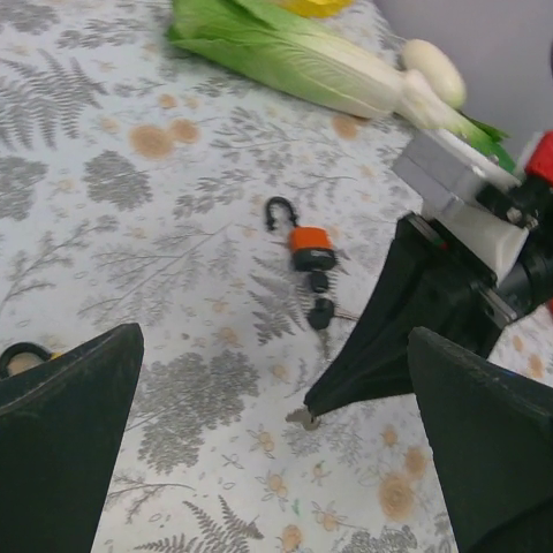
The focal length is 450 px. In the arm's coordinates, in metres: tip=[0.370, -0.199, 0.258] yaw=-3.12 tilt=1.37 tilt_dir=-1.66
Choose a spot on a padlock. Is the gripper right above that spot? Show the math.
Padlock: at (311, 247)
Spot straight below the gripper: (130, 428)
Gap right in the image ≈ 0.147 m
Gap up in the image ≈ 0.182 m
Image right, in the arm's axes = (cos(yaw), sin(yaw)) = (cos(-3.12), sin(-3.12)) = (-1.000, -0.022)
Image up, in the arm's axes = (-sin(yaw), cos(yaw)) = (0.022, -1.000)
Move = gap right × image right + gap up × image up = 0.147 × (-1.000, -0.022) + 0.182 × (0.022, -1.000) = (-0.143, -0.185) m
New position = tip + move = (0.370, -0.199) + (-0.143, -0.185) = (0.227, -0.384) m
Length of the move = √((-0.143)² + (-0.185)²) = 0.234 m
Lined up (within 0.02 m)? 0.234 ≥ 0.02, so no
